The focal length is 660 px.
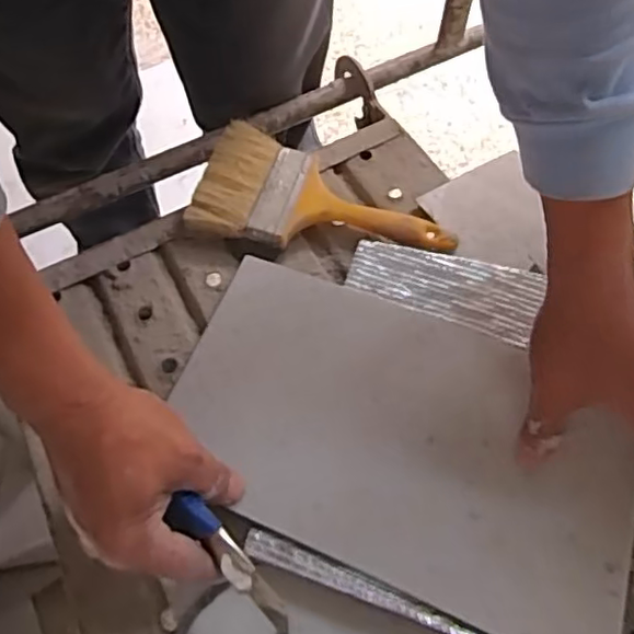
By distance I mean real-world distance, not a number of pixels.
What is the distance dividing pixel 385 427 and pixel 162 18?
16.24 inches

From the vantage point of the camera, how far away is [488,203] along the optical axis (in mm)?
563

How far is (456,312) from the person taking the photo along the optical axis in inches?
20.00

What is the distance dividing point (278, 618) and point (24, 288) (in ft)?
0.741

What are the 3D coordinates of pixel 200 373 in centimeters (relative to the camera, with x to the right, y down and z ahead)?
(-8.3, 3.5, 49.0)

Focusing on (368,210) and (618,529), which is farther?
(368,210)

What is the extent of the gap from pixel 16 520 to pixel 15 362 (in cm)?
67.9

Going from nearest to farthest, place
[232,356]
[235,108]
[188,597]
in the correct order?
[188,597]
[232,356]
[235,108]

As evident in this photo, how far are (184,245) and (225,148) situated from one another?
0.305ft

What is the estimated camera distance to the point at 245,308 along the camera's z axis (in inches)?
20.12

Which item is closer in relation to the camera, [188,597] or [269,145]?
[188,597]

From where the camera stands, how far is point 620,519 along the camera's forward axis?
0.444m

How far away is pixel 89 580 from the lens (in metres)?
0.451

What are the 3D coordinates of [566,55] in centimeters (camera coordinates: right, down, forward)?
(12.3, -13.0, 30.8)

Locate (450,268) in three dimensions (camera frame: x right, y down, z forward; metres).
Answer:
(0.104, -0.041, 0.520)

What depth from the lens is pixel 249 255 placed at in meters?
0.526

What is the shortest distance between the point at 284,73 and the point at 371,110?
97mm

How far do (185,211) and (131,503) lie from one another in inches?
9.74

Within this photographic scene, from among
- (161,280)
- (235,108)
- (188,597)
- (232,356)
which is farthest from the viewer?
(235,108)

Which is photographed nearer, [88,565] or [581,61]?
[581,61]

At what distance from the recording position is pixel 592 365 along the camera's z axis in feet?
1.281

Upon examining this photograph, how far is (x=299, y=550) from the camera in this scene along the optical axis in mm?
444

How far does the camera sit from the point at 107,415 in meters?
0.371
